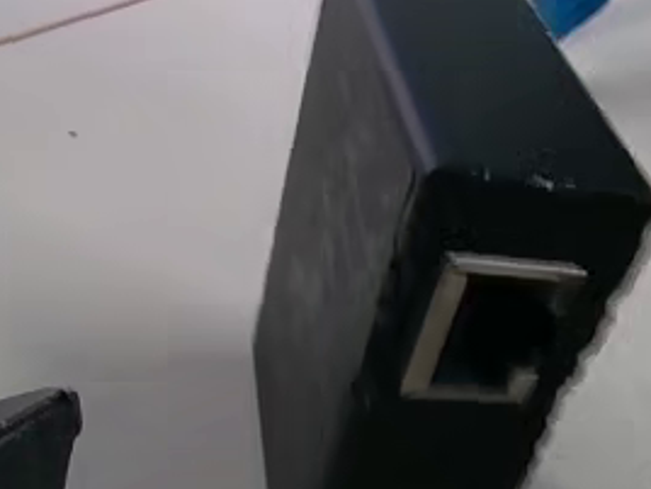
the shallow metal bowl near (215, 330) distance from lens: shallow metal bowl not visible
small flat matte-black plastic box position in the image: (433, 283)
the point at (618, 190) depth from viewpoint: 0.075 meters
